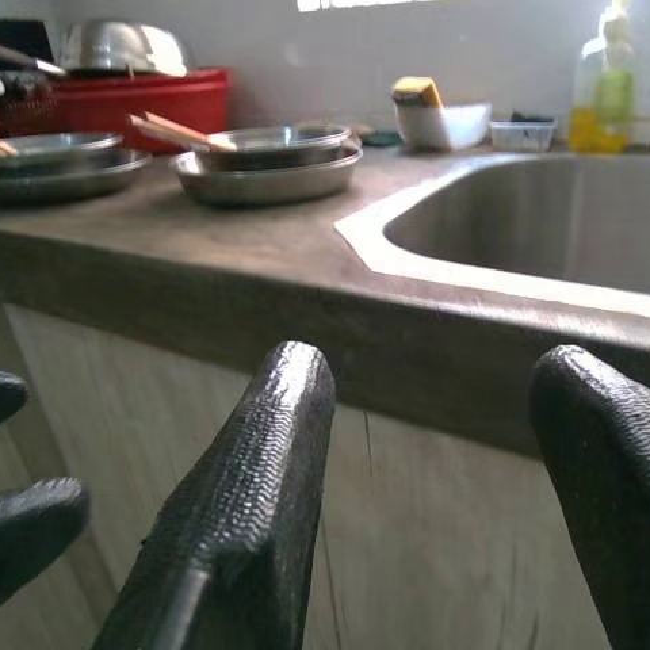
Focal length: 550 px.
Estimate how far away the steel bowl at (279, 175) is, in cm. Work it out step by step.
Actual size ≈ 15.4 cm
Endpoints: (181, 181), (352, 171)
Apparent size = √((352 − 181)² + (181 − 171)²) = 171 px
Distance from the camera = focal length × actual size ÷ apparent size = 550 × 15.4 ÷ 171 = 49.5 cm
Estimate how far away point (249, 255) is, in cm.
36.9
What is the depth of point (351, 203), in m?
0.49
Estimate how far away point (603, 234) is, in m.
0.70
